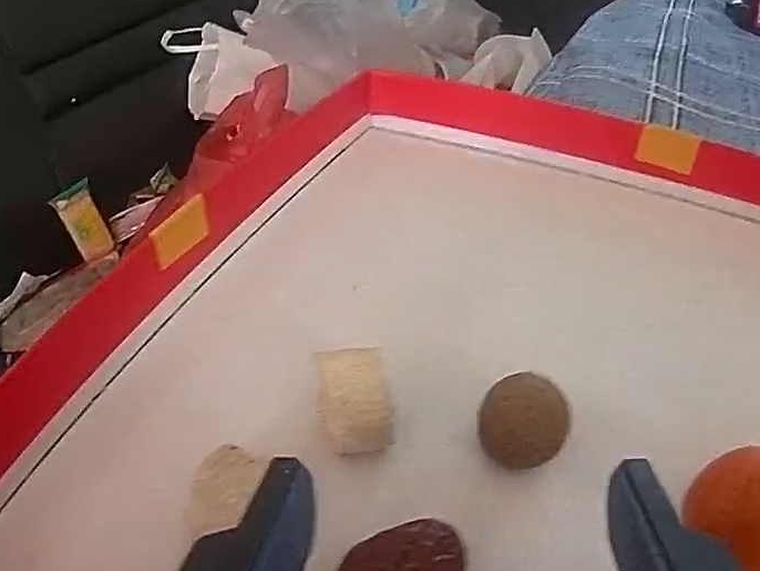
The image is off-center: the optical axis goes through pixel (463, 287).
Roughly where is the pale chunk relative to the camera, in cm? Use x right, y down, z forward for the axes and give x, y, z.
(-2.4, 2.5, 15.7)
